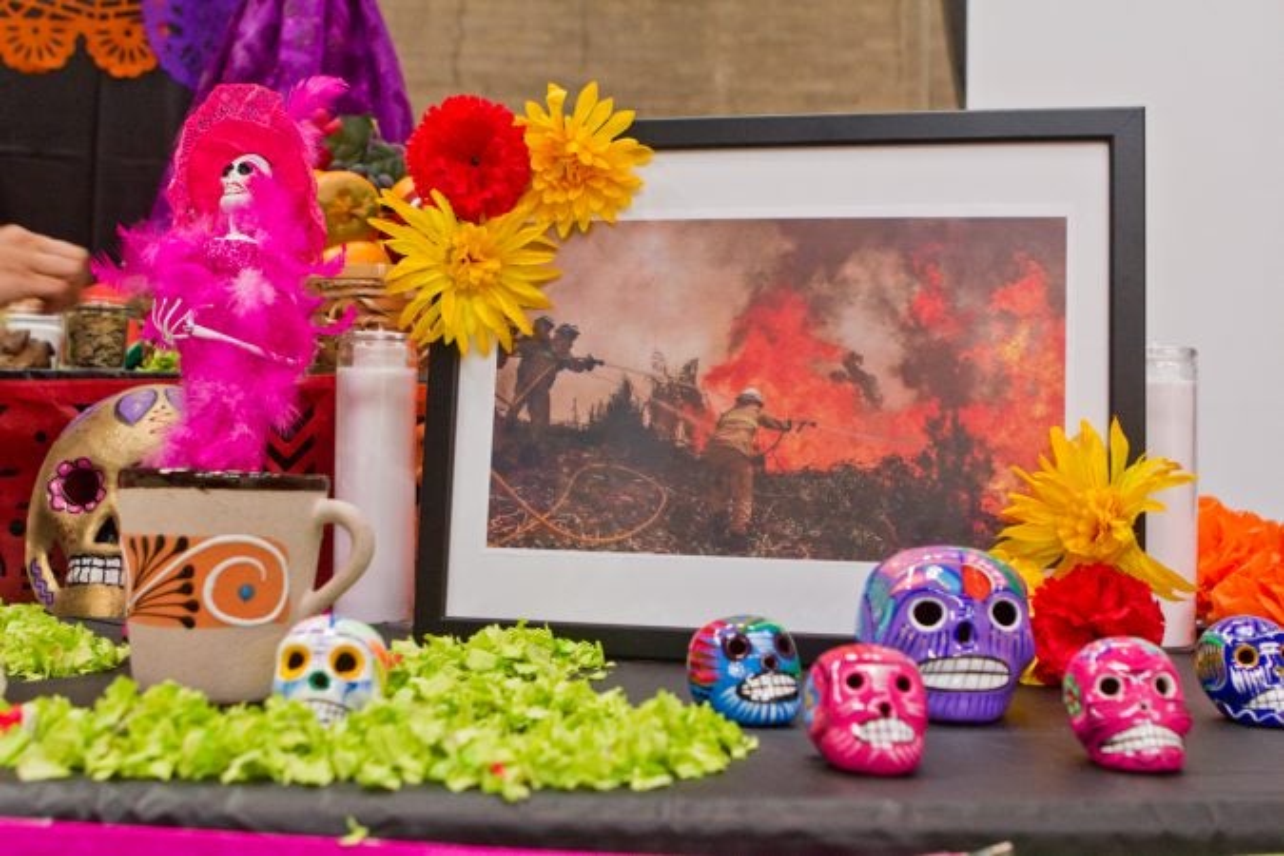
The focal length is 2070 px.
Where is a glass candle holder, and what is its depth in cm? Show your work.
Pixel: (1184, 497)
Opposite edges: (1168, 345), (1180, 645)
Size in pixels = √((1180 - 1168)² + (645 - 345)²) = 300 px
Real size ≈ 20.1 cm
Depth = focal length × real size / size in pixels = 2070 × 20.1 / 300 = 138.7 cm
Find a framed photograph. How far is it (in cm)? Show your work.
Pixel: (786, 371)
Opposite edges: (421, 571), (1140, 183)
Size in pixels = √((1140 - 421)² + (571 - 183)²) = 817 px
Real size ≈ 52.9 cm
Depth = focal length × real size / size in pixels = 2070 × 52.9 / 817 = 134.0 cm
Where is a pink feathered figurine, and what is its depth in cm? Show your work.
Pixel: (236, 269)
Opposite edges: (214, 466), (255, 86)
Size in pixels = √((255 - 214)² + (466 - 86)²) = 382 px
Real size ≈ 23.2 cm
Depth = focal length × real size / size in pixels = 2070 × 23.2 / 382 = 125.7 cm
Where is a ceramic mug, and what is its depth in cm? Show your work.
Pixel: (225, 571)
Opposite edges: (130, 657), (328, 482)
Size in pixels = √((328 - 130)² + (657 - 482)²) = 264 px
Real size ≈ 14.6 cm
Depth = focal length × real size / size in pixels = 2070 × 14.6 / 264 = 114.5 cm
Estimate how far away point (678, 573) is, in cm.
132.2
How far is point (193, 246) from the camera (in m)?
1.248
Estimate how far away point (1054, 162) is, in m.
1.329
